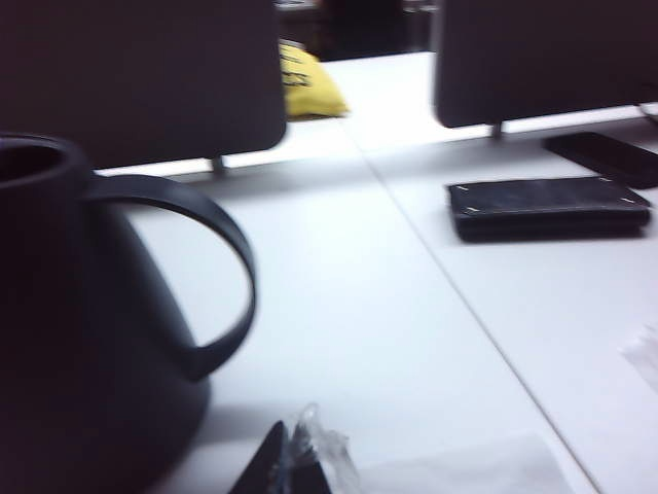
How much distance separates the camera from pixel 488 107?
65.3 cm

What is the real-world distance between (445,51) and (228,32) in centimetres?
27.3

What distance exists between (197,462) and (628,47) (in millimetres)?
729

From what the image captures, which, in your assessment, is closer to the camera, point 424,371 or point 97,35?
point 424,371

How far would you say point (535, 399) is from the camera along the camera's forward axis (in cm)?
28.2

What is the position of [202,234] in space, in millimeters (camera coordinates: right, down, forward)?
(-139, -12, 488)

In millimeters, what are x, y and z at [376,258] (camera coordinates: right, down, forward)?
(38, 12, 424)

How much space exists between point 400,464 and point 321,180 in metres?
0.395

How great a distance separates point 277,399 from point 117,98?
442mm

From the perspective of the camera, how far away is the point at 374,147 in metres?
0.682

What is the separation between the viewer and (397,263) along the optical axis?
41.6 centimetres

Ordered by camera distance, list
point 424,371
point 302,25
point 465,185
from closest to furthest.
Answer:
point 424,371 → point 465,185 → point 302,25

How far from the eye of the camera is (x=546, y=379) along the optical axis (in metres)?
0.295

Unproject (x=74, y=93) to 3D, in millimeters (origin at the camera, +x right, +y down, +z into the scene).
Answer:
(-304, -178, 549)

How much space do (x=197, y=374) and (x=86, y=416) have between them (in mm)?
61

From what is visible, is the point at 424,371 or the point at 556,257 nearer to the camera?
the point at 424,371

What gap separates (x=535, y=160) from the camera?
60.1cm

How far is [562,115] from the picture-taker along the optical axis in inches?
29.46

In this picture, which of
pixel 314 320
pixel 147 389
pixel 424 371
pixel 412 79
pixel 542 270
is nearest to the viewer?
pixel 147 389

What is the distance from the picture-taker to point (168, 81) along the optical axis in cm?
56.2

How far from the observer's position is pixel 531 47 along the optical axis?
621mm

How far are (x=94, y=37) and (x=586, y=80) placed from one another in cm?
63.6

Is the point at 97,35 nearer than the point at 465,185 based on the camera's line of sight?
No
